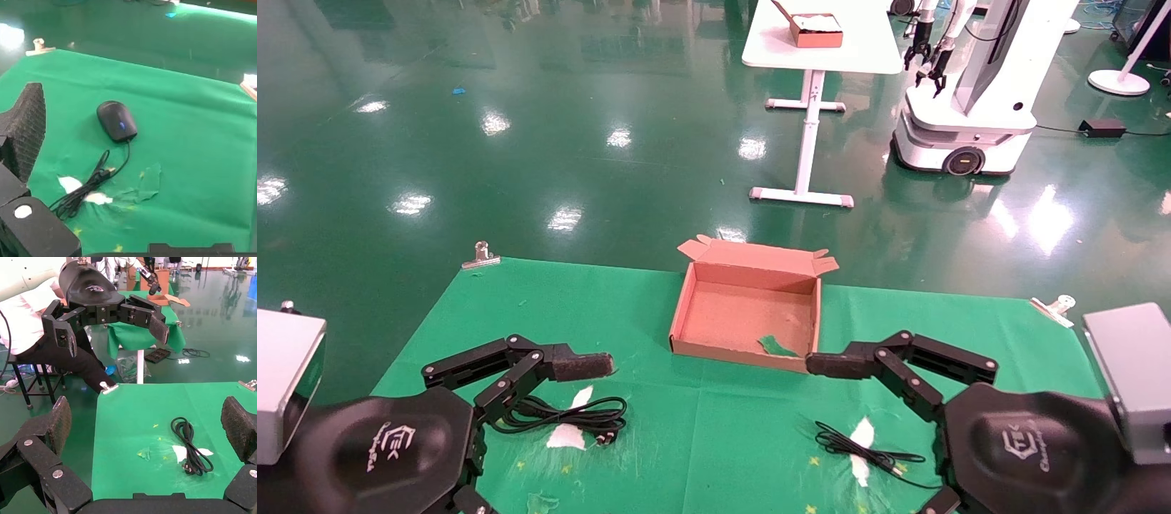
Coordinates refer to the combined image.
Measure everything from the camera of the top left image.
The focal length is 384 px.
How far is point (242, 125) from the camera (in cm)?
77.4
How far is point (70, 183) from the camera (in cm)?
63.9
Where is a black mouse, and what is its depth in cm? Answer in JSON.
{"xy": [116, 122], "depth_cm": 73.6}
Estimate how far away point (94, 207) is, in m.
0.601
